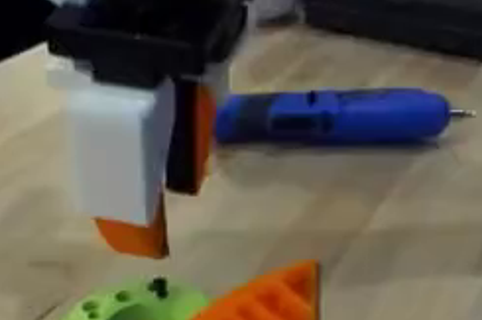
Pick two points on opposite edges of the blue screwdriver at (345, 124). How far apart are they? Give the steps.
Real size ≈ 4.4 cm
Endpoints: (345, 91), (345, 144)
Size in pixels = 144 - 91 = 53 px
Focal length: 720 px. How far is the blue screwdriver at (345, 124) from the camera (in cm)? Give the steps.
Distance from the camera = focal length · real size / size in pixels = 720 · 4.4 / 53 = 59.8 cm
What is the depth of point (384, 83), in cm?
72.9
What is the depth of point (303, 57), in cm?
78.0
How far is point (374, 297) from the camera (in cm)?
45.2
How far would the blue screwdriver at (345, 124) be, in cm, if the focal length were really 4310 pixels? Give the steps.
Distance from the camera = focal length · real size / size in pixels = 4310 · 4.4 / 53 = 357.8 cm
